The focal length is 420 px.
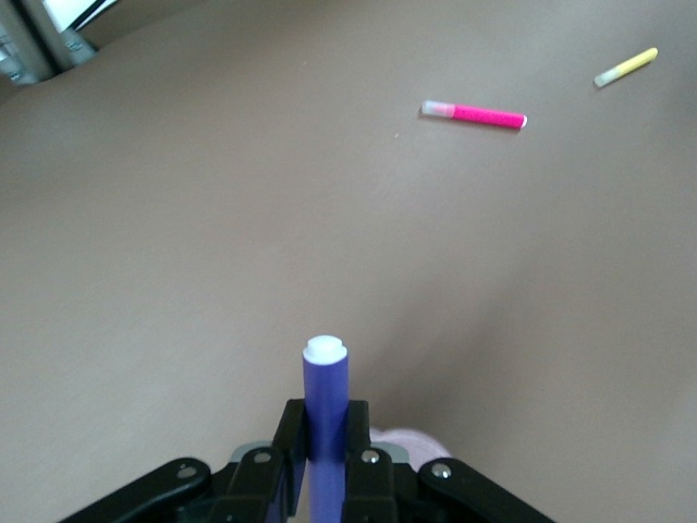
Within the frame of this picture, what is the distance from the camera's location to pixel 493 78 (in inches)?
20.69

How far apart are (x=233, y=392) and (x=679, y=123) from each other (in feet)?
2.212

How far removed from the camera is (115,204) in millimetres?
374

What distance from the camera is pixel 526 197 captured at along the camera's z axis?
482mm

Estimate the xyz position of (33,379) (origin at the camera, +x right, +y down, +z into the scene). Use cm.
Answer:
(-24.5, 8.7, 32.1)

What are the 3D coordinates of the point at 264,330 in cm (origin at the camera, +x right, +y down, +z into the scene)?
(-7.7, 5.7, 37.3)

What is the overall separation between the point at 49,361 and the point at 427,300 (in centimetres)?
32.6

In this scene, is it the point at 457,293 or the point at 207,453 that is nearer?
the point at 207,453

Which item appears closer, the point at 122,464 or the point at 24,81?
the point at 122,464

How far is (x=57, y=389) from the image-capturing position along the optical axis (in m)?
0.323

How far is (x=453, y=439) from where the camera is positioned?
1.251 ft

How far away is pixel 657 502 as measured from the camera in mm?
409

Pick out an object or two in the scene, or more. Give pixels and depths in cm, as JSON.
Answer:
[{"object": "dark purple pen", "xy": [325, 412], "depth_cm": 14.4}]

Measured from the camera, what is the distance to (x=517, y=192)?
481 millimetres

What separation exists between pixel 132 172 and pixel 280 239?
148mm

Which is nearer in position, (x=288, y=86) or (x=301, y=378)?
(x=301, y=378)

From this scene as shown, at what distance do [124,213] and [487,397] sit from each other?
14.74 inches

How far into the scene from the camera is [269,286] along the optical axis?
0.385 metres
